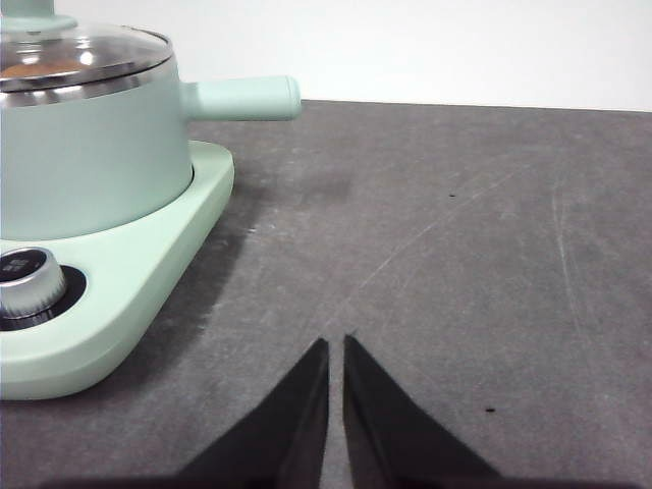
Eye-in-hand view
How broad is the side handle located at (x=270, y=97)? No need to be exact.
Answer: About 0.03 m
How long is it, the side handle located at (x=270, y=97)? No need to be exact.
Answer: About 0.08 m
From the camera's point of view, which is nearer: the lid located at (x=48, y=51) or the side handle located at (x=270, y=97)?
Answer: The lid
